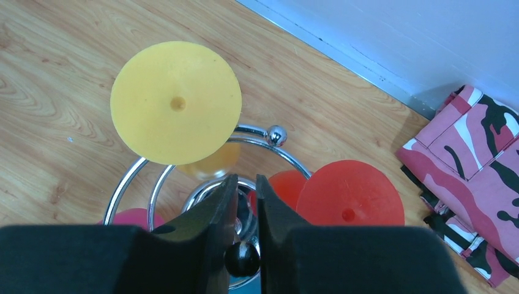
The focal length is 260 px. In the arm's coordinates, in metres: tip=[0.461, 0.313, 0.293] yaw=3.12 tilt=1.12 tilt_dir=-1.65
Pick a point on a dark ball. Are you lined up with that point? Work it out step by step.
Dark ball: pixel (242, 259)
Where the gripper would land, going straight down: (233, 199)
Error right in the image ≈ -0.005 m (measured parallel to the ground, though from here the point appears right of the landing spot)
Error up in the image ≈ -0.034 m
Image right, in the arm's axes = (cos(yaw), sin(yaw)) = (cos(3.12), sin(3.12)) = (-1.000, 0.022)
Image up, in the arm's axes = (-sin(yaw), cos(yaw)) = (-0.022, -1.000)
Move = error right × image right + error up × image up = -0.005 × (-1.000, 0.022) + (-0.034) × (-0.022, -1.000) = (0.006, 0.034) m
Goal = tip + move = (0.461, 0.313) + (0.006, 0.034) = (0.467, 0.347) m
Distance to move = √(0.006² + 0.034²) = 0.035 m
Lined up (within 0.02 m)? 0.035 ≥ 0.02, so no
